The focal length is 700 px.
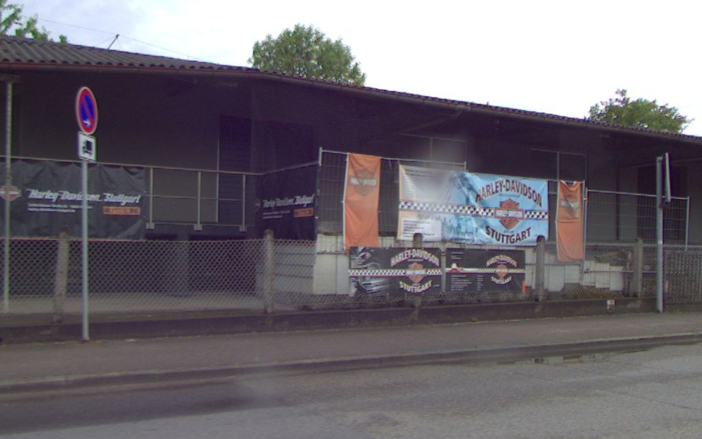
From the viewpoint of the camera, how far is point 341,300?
1288 cm

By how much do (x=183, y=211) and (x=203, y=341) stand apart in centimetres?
678

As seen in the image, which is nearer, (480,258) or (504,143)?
(480,258)

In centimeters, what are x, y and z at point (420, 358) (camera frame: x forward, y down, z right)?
(950, 180, 91)

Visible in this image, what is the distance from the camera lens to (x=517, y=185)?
1529 cm

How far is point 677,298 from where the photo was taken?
16660 millimetres

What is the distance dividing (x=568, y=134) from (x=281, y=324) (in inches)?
577

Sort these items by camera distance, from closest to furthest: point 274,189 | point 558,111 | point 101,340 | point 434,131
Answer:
point 101,340
point 274,189
point 558,111
point 434,131

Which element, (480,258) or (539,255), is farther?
(539,255)

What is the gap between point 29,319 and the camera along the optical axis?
875 centimetres

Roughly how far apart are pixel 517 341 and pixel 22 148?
10.1 m

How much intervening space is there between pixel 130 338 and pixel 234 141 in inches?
318

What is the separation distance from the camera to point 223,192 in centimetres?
1630

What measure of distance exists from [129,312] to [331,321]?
3.27 m

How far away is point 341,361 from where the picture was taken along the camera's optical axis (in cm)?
892

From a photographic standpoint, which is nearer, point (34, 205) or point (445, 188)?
point (34, 205)

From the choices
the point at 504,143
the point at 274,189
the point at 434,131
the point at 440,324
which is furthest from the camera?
the point at 504,143

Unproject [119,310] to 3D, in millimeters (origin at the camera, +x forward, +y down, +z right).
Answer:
(10821, 1403, -3707)

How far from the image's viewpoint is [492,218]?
14884mm

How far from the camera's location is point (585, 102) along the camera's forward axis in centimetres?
6375

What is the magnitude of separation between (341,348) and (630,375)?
136 inches

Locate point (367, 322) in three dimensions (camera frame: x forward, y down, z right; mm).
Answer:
(11406, 1620, 254)

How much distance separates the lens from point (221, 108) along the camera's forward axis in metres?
16.2
